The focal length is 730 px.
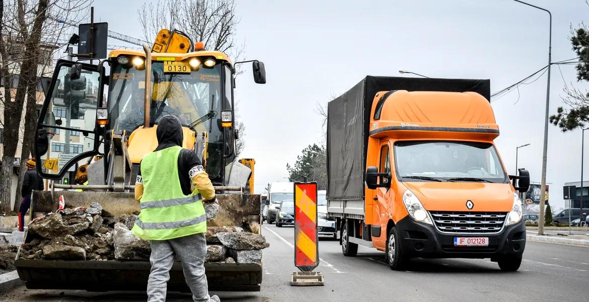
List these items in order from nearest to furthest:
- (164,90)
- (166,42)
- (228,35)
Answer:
(164,90) < (166,42) < (228,35)

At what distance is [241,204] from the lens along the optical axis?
8.35 meters

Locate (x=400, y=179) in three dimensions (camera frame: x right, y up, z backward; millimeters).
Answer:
(1780, -486, -12273)

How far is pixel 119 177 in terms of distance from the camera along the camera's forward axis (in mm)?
8438

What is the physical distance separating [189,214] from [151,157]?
2.07 ft

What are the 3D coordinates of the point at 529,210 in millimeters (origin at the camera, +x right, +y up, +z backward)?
(22602, -5729, -70188)

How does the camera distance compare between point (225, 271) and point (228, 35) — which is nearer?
point (225, 271)

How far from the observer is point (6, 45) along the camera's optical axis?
43.9 ft

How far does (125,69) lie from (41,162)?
1.73 metres

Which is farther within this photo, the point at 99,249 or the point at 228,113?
the point at 228,113

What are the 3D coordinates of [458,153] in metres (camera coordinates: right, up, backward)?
(2.87, -0.05, -12.82)

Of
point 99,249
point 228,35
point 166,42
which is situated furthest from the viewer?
point 228,35

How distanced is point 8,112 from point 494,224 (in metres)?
15.0

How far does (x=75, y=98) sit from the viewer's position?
10000 millimetres

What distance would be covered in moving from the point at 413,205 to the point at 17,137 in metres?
14.8

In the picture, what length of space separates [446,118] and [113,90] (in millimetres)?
5877

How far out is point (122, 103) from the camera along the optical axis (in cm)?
1025

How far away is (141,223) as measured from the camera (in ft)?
21.5

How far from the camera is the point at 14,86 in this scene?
30359 millimetres

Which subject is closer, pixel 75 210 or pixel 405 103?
pixel 75 210

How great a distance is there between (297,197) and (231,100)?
175 cm

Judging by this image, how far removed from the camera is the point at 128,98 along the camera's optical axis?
1025cm

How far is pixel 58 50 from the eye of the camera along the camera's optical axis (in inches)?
744
